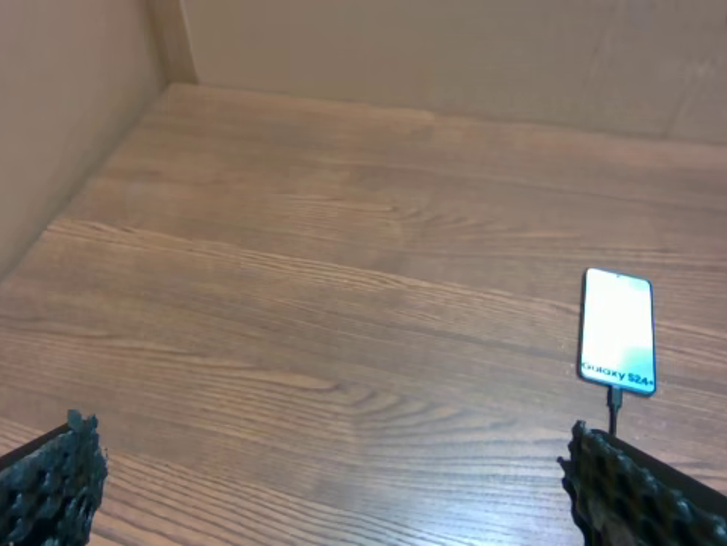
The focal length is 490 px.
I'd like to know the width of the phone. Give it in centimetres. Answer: 7.9 centimeters.
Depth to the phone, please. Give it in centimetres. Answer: 52.6 centimeters.
